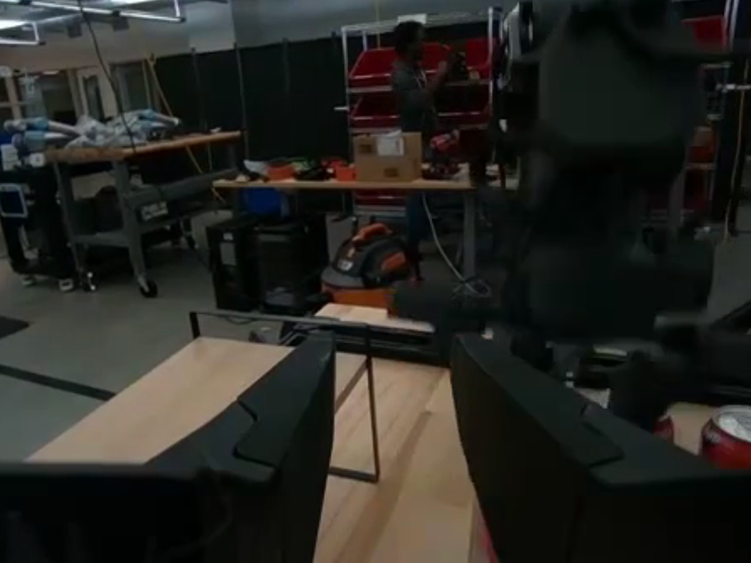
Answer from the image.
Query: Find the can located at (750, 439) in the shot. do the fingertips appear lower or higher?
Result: In the shot, the fingertips appear higher than the can located at (750, 439).
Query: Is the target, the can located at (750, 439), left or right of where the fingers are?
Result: For the can located at (750, 439), it's right.
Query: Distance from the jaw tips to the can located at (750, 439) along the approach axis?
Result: Something like 244 mm.
